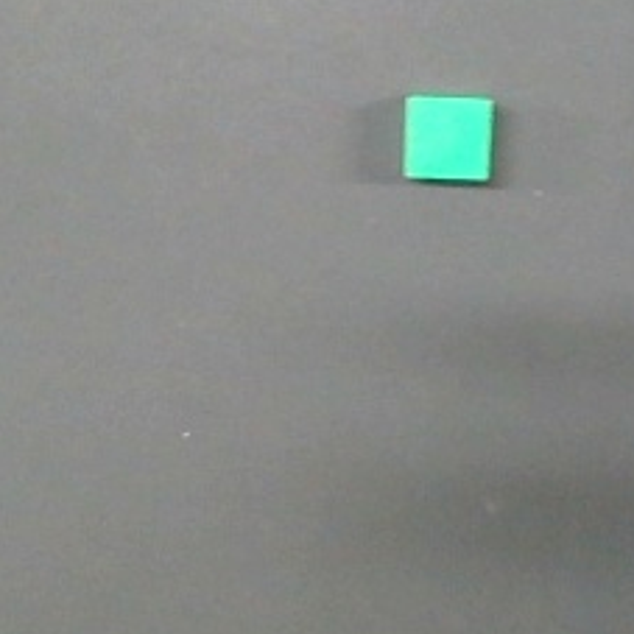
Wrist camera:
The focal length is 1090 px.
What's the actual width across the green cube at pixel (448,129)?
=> 3.8 cm
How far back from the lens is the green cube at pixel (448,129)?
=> 47.9 cm
